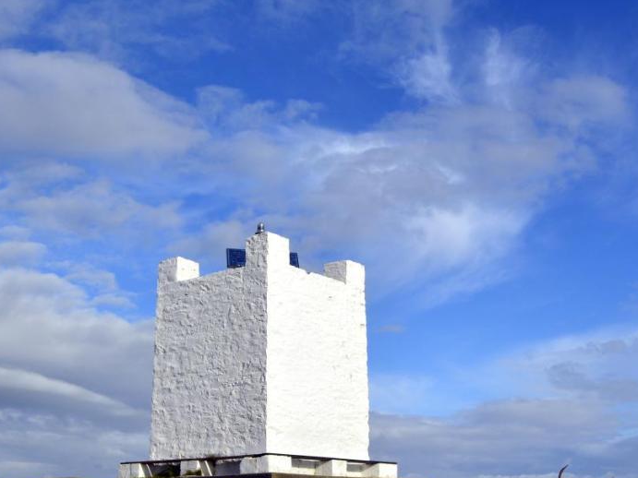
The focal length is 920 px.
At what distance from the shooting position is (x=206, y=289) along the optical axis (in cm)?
3005

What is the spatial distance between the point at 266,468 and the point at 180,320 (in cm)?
632

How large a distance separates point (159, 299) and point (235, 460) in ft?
21.3

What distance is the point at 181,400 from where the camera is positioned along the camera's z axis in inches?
1169

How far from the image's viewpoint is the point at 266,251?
28.9m

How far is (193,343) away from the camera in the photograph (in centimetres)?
2987

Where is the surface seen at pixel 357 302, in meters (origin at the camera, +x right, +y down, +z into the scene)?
(1.34, 2.20, 31.55)

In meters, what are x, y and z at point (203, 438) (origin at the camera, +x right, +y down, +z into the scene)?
(-3.55, 6.21, 28.72)

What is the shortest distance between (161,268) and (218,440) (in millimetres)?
6525

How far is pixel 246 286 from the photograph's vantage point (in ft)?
95.3

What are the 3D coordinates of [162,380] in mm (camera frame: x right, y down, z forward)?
(-5076, 4637, 30337)

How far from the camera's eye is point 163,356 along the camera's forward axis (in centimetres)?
3057

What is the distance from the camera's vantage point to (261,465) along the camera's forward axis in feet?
87.5

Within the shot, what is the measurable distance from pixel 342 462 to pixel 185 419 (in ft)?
16.9

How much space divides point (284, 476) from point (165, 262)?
29.9 ft

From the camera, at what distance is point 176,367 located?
3012cm

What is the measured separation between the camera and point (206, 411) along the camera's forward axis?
2887 centimetres

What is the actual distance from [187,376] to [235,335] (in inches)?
89.5
